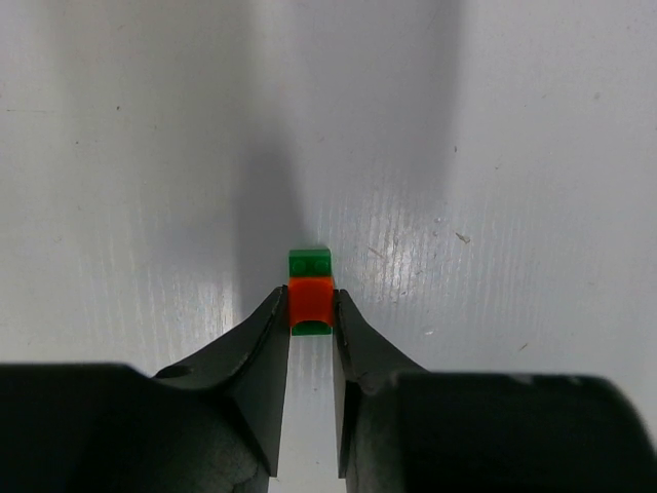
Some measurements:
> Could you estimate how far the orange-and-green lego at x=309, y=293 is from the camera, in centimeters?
14.5 cm
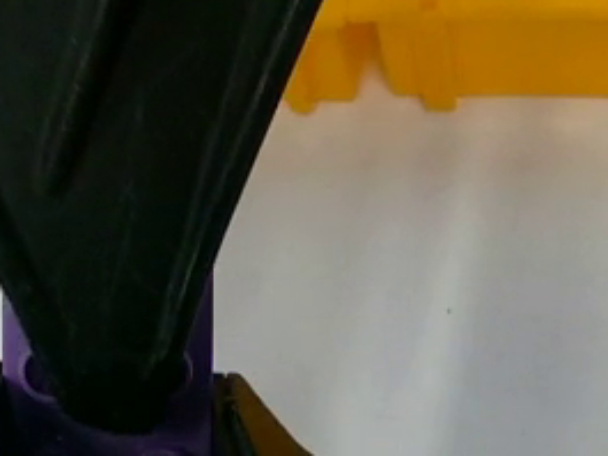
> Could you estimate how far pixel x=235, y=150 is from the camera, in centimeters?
11.5 cm
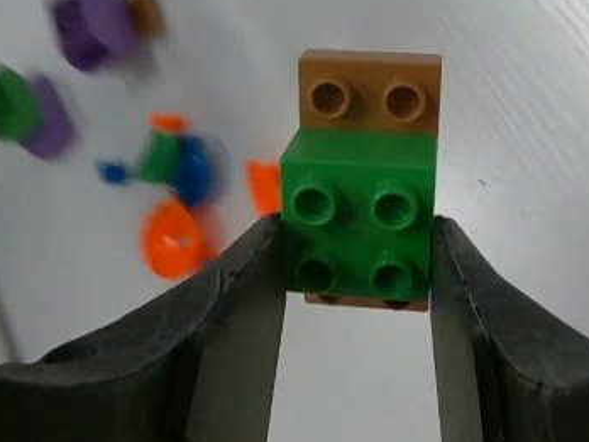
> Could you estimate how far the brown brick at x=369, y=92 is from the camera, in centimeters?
14.2 cm
